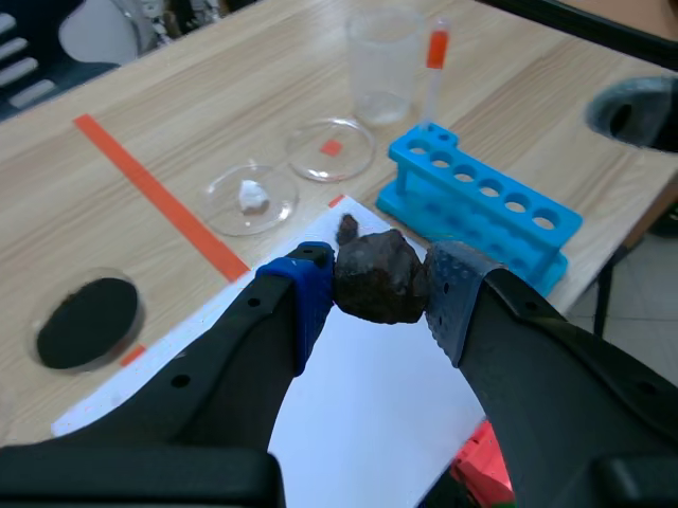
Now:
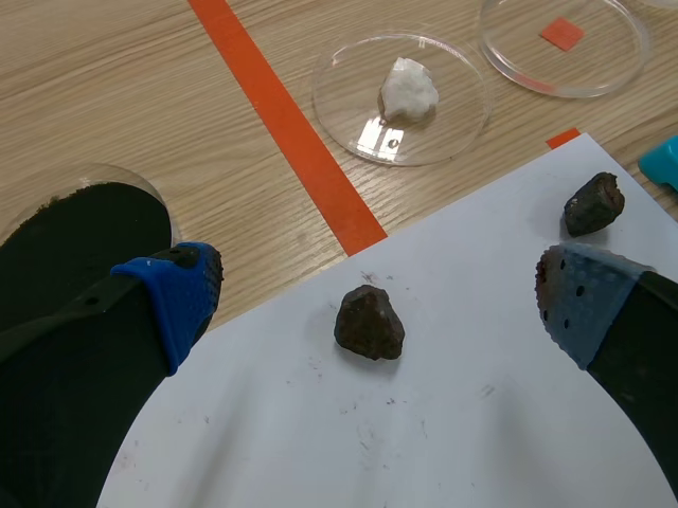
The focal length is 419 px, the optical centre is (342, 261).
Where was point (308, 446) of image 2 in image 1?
hidden
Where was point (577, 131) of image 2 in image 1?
[343, 195]
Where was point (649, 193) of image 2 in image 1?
[380, 217]
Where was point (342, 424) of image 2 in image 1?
hidden
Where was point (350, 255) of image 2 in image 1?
[232, 282]
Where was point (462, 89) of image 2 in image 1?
[281, 188]
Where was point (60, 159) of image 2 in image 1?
[68, 274]
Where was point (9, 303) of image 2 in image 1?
[58, 349]
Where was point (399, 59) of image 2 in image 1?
[243, 181]
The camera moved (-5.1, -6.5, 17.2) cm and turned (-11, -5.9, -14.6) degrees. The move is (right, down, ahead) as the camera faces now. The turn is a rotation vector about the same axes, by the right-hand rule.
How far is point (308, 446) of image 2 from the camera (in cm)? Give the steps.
In image 1: hidden, so can't triangulate
Depth by eye ≈ 14.7 cm
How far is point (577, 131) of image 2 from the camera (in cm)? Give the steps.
In image 1: (343, 195)
Lens distortion: small
Corrected for the turn = (343, 195) rotated by (11, 5.9, 14.6) degrees = (415, 117)
Shift in x = 415 - 577 = -162 px
Pixels from centre = 415 - 342 = 73 px
Depth = (focal length * move right - pixels from centre * move ahead) / shift = (419 * (-5.1) - 73 * 17.2) / (-162) = (-2136.9 - 1255.6) / (-162) = -3392.5 / (-162) = 20.9 cm
